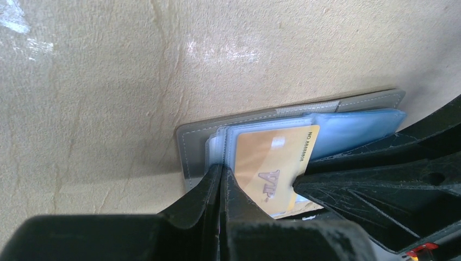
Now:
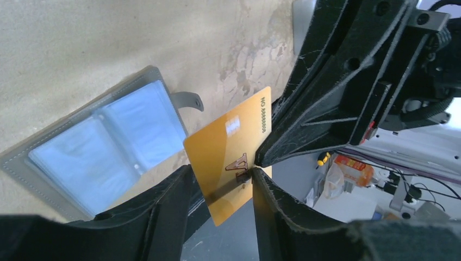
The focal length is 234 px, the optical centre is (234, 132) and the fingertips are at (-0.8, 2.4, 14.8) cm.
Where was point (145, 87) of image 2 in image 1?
[379, 113]
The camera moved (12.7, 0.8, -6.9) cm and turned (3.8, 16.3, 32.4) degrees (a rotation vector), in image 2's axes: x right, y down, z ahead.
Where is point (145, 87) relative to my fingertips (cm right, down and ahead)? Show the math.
Match in image 1: (379, 113)
Lens distortion: small
With the camera's turn undone = (379, 113) rotated by (-3.8, -16.3, -32.4) degrees = (277, 80)
Disparity in x = 277 - 145 = 132 px
Pixels from centre = 277 - 234 = 43 px
Depth = (focal length * move right - pixels from centre * move ahead) / disparity = (234 * 12.7 - 43 * (-6.9)) / 132 = (2971.8 - (-296.7)) / 132 = 3268.5 / 132 = 24.8 cm
Right of the camera = (x - centre x) * depth / focal length = (145 - 234) * 24.8 / 234 = -9.4 cm
Down from the camera = (y - centre y) * depth / focal length = (87 - 132) * 24.8 / 234 = -4.8 cm
From the fingertips = (right, down, depth) - fingertips = (-9.4, -4.8, 24.8) - (-0.8, 2.4, 14.8) = (-8.6, -7.2, 10.0) cm
Would closing now pinch that exact spot? no
